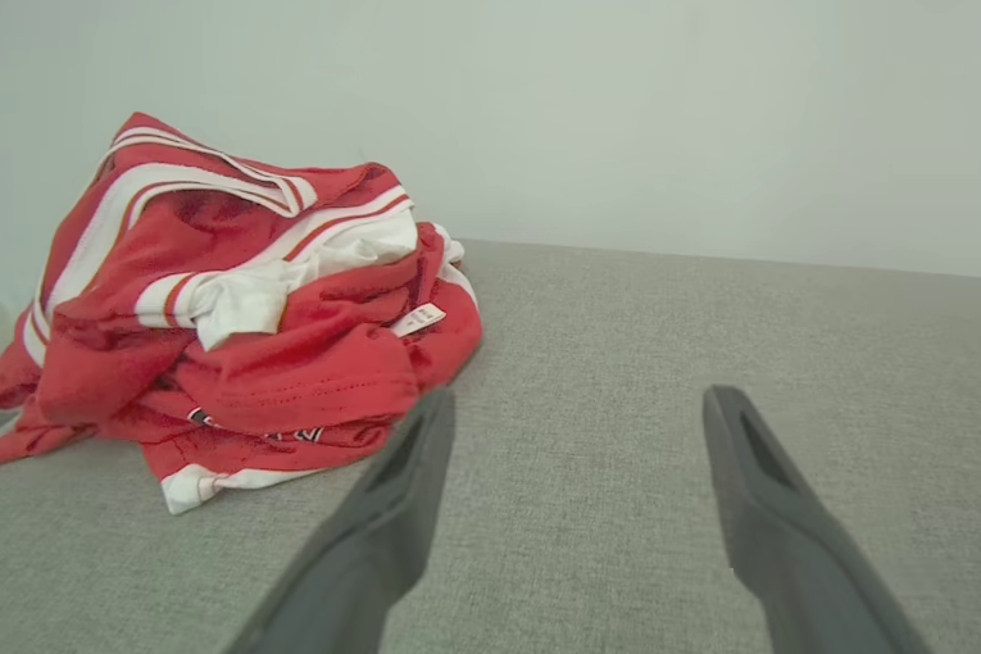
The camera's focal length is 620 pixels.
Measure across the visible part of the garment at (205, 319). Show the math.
Physical size ≈ 19.2 cm
Endpoints: (42, 278), (443, 381)
Size in pixels = √((443 − 42)² + (381 − 278)²) = 414 px
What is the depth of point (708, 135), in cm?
55.6
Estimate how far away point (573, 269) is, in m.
0.418
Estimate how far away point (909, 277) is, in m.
0.417
